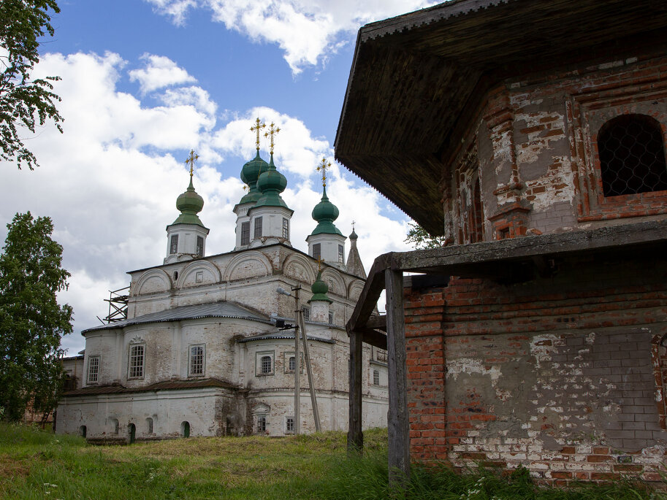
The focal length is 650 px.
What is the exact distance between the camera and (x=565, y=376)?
6.17 m

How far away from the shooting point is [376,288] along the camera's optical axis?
692cm

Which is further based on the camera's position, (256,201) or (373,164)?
(256,201)

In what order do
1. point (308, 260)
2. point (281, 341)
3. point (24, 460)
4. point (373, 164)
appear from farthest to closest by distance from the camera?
1. point (308, 260)
2. point (281, 341)
3. point (373, 164)
4. point (24, 460)

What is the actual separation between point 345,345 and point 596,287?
2259 centimetres

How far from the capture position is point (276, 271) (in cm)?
3128

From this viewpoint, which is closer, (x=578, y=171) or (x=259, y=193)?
(x=578, y=171)

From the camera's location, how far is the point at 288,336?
26.5 m

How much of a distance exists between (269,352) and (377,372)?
21.1ft

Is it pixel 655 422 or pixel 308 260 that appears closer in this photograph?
pixel 655 422

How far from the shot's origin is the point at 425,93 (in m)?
7.75

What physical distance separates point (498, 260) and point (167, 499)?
12.5 feet

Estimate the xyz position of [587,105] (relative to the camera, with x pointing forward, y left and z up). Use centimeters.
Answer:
(694, -266, 152)

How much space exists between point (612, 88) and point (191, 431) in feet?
72.8

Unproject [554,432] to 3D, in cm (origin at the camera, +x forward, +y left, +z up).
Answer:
(605, -205, -169)

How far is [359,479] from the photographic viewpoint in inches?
236

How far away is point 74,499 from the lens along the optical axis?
18.2 feet

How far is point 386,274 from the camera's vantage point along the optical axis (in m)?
6.03

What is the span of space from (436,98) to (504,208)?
1826mm

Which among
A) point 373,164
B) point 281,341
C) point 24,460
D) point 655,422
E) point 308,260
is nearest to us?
point 655,422

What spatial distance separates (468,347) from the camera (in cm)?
658

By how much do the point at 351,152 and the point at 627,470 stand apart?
5.35 meters

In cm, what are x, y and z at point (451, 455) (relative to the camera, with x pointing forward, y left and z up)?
(627, -114, -200)
